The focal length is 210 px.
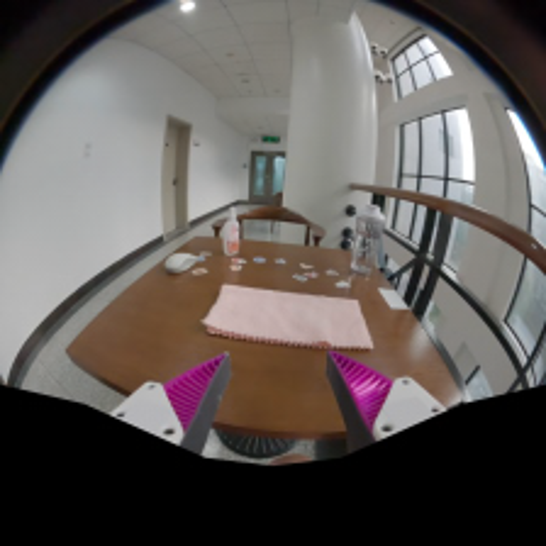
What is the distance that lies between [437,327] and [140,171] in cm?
483.9

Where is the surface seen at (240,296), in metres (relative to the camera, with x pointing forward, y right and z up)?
(0.441, -0.070, -0.050)

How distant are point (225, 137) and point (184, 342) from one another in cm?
589.8

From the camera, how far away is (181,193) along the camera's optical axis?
11.281 feet

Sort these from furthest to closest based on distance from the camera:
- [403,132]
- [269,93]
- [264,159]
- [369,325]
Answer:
[264,159] > [403,132] > [269,93] > [369,325]

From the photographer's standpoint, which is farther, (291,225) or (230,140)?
(230,140)

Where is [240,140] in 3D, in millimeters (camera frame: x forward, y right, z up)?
(5981, -1095, 4341)

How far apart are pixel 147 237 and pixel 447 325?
4603mm

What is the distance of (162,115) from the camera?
6.926 ft

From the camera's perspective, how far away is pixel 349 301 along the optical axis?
1.480 ft

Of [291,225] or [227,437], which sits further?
[291,225]

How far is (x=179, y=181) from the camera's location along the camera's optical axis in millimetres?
3343

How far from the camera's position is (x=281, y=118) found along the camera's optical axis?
14.754 ft

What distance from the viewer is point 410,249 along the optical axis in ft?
2.261

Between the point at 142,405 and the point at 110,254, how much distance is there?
8.338 ft

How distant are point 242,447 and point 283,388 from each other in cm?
70.8

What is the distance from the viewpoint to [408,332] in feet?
1.179

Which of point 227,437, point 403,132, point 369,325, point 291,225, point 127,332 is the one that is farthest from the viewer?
point 403,132

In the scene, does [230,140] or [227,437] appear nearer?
[227,437]

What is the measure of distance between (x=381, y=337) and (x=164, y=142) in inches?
136.35

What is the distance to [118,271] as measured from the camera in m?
2.064

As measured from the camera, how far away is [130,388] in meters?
0.202

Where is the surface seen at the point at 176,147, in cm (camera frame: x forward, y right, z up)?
(303.5, -172.7, 223.0)
